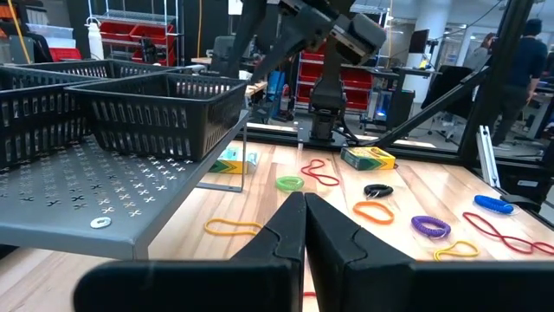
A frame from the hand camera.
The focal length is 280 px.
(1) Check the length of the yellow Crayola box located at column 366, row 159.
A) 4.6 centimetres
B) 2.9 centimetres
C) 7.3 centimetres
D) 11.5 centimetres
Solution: D)
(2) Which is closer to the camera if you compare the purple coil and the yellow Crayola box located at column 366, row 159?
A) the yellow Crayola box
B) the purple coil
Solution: B)
